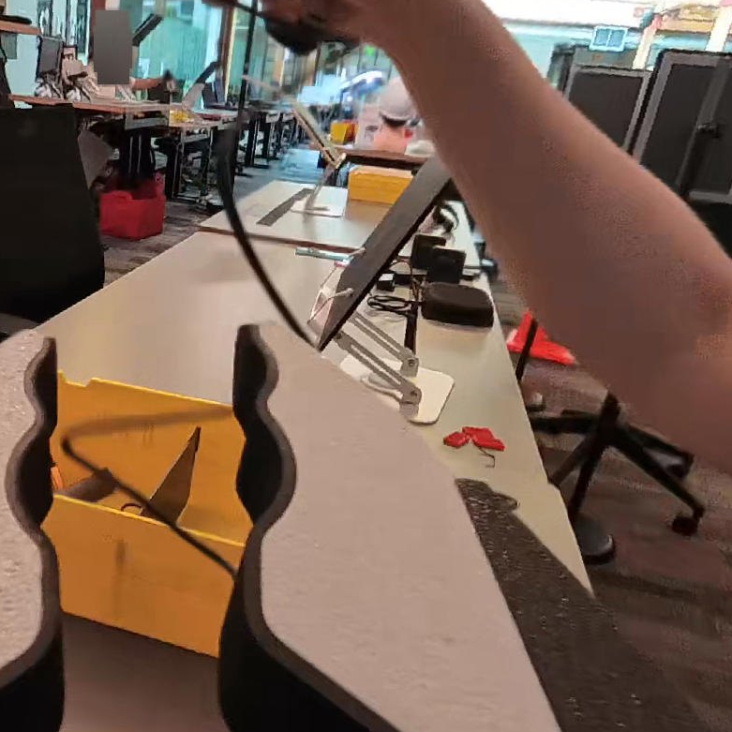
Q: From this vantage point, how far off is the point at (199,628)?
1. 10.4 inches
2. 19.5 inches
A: 2
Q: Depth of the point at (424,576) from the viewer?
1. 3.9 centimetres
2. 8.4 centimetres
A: 2
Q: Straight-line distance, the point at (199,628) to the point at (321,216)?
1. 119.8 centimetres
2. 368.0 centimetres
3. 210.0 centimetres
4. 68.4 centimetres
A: 3
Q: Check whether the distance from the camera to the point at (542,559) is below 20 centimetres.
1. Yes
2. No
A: 1
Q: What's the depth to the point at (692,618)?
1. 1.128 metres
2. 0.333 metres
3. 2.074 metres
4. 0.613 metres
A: 3
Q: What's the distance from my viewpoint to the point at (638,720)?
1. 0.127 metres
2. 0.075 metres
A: 2
